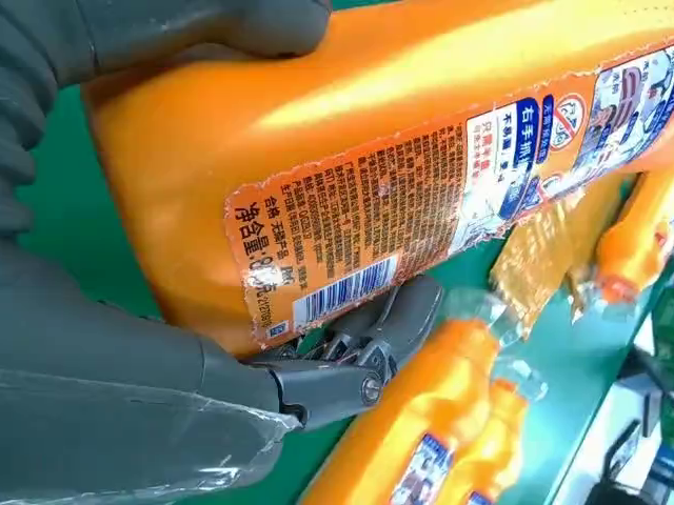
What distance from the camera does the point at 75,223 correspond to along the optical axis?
0.649 feet

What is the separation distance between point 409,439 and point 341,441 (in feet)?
0.15

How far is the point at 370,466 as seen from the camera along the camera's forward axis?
0.28 metres

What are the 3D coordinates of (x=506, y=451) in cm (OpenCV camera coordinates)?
(14.0, 16.6, 37.4)

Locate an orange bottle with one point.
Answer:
[441,157]

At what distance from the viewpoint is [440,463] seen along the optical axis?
0.31 meters

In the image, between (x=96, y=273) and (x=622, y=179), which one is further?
(x=622, y=179)

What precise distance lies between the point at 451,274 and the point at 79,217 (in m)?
0.28

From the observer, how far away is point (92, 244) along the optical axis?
0.668 ft

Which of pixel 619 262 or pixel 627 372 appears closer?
pixel 619 262

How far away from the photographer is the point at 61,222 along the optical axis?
19.5cm

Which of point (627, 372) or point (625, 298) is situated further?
point (627, 372)

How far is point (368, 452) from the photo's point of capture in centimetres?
28.8

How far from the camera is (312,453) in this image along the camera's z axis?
0.32 meters

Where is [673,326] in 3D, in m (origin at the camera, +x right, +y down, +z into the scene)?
(1.986, 0.439, 2.645)

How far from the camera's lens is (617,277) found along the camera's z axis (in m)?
0.52

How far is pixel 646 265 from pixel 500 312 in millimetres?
292

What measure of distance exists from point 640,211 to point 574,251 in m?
0.10
